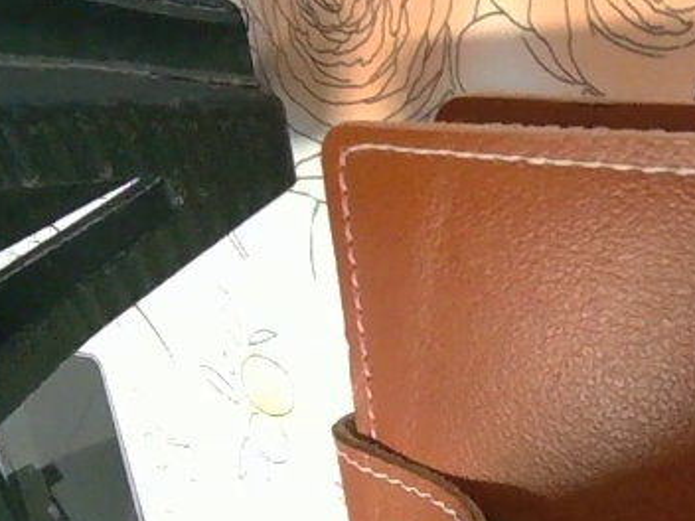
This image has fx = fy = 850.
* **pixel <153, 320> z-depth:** 0.160m
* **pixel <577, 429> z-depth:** 0.082m
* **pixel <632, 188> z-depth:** 0.071m
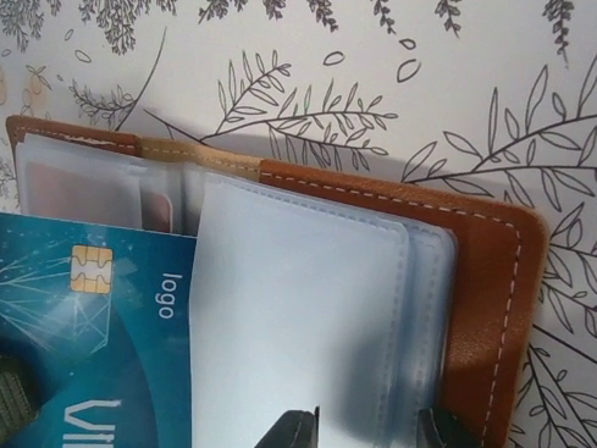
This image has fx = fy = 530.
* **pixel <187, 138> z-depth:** 0.135m
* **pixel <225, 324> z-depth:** 0.118m
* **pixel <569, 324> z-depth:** 0.076m
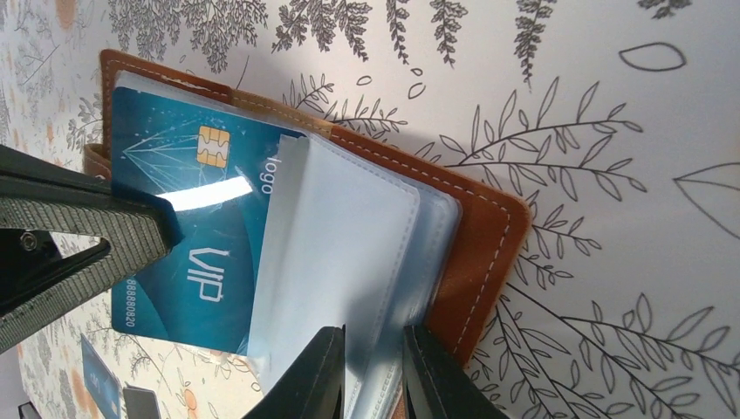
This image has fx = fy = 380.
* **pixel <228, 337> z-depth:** 0.130m
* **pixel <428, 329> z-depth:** 0.092m
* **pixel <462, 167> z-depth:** 0.085m
